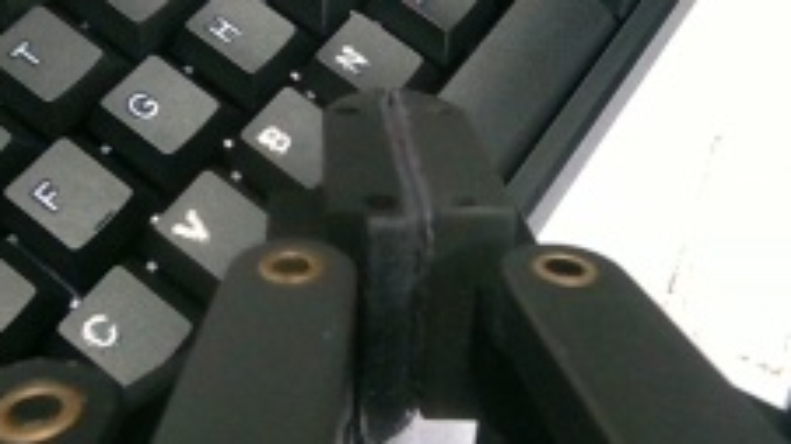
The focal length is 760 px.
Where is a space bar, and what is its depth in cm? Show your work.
Location: (516, 78)
Edges: (487, 38), (564, 99)
Size in the image = √((564 − 487)² + (99 − 38)²) = 98 px
Physical size ≈ 1.6 cm
Depth = focal length × physical size ÷ size in the image = 760 × 1.6 ÷ 98 = 12.4 cm
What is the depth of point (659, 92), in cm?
15.1
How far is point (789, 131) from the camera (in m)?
0.151
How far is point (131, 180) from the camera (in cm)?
11.1
